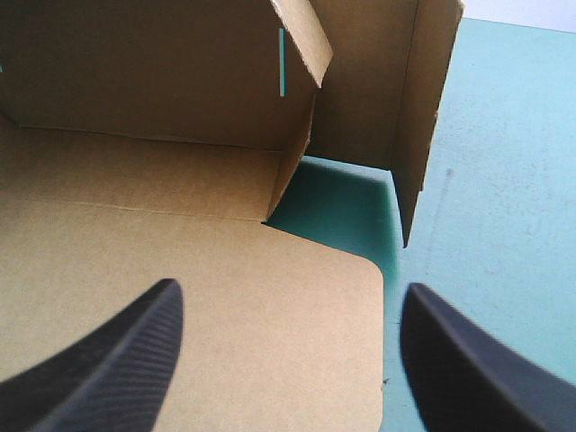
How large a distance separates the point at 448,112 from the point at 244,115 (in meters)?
0.25

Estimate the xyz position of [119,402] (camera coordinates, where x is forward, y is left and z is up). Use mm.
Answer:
(82, 31, -38)

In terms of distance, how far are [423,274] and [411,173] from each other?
0.250 feet

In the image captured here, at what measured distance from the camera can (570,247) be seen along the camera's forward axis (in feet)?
1.16

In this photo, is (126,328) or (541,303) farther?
(541,303)

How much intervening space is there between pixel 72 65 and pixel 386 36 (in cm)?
22.8

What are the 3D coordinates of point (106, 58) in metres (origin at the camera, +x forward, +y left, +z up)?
(0.319, 0.128, 0.097)

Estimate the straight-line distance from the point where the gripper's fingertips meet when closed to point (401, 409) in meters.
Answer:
0.18

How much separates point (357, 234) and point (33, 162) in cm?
28.0

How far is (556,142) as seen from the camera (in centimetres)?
44.8

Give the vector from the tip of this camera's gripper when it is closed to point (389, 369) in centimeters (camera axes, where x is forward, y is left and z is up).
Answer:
(16.1, -6.3, -7.8)

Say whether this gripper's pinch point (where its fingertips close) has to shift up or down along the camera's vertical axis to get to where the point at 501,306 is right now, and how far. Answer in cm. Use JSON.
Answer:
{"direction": "down", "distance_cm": 4.6}

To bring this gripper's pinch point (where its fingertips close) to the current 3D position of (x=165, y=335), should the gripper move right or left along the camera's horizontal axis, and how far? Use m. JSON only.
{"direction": "left", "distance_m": 0.030}

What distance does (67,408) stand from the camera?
0.208 ft

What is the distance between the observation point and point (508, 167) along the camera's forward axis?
16.54 inches

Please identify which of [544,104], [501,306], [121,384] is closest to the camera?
[121,384]

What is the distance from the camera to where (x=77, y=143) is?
39.7 cm

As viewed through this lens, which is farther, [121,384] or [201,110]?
[201,110]

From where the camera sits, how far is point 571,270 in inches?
13.30

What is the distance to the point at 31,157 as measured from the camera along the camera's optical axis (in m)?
0.39

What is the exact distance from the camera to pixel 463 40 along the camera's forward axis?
0.61 metres

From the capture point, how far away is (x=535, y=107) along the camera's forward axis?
49.3cm

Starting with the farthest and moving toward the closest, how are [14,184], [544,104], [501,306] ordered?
1. [544,104]
2. [14,184]
3. [501,306]

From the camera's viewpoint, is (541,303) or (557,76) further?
(557,76)

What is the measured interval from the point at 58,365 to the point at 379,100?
0.32 metres

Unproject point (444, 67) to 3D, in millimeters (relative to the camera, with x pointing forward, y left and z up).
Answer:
(249, -87, 71)

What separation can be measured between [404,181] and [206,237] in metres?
0.16
